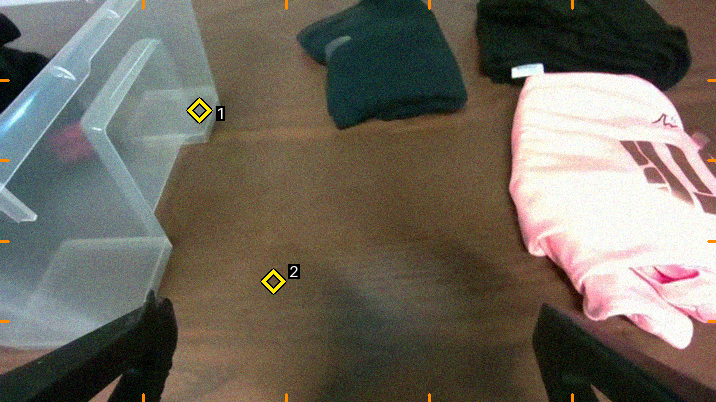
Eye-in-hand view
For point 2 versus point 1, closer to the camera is point 2.
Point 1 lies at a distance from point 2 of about 16.8 centimetres.
